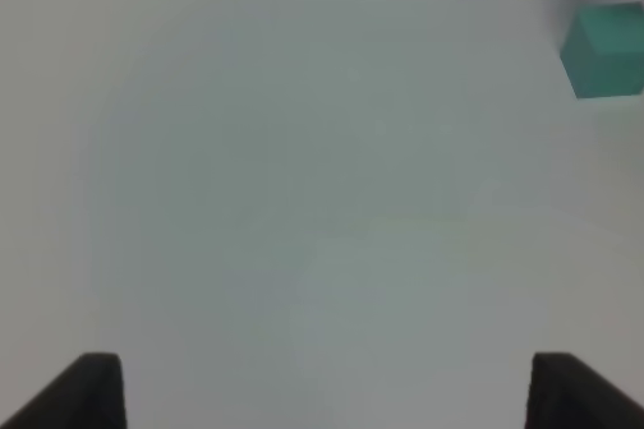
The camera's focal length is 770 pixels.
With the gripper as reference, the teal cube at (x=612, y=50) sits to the right.
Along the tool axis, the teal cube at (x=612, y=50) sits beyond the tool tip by 35.0 cm.
